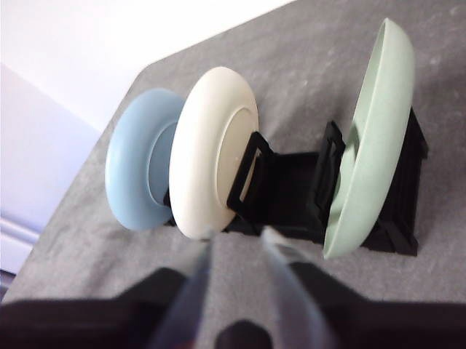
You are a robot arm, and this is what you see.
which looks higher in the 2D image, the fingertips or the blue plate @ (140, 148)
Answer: the blue plate @ (140, 148)
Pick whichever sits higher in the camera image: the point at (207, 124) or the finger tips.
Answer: the point at (207, 124)
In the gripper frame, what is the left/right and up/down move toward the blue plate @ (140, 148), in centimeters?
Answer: left 11.4 cm; down 3.9 cm
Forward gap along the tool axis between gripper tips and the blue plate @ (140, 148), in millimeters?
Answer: approximately 252 mm
